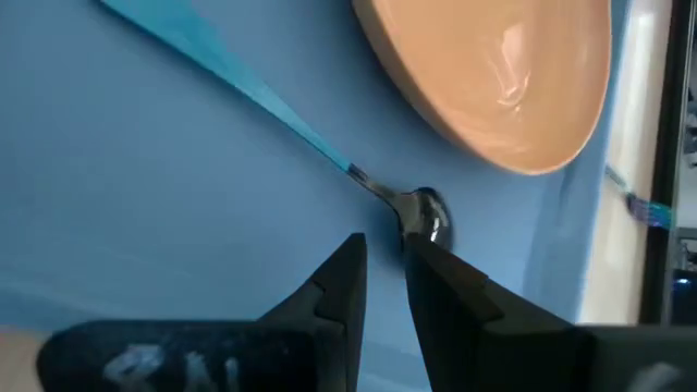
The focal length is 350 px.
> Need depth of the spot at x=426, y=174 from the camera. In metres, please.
0.19
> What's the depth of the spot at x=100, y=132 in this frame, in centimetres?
11
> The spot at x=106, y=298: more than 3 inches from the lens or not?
Yes.
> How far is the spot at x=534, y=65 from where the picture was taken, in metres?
0.24
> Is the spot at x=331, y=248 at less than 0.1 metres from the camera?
No.
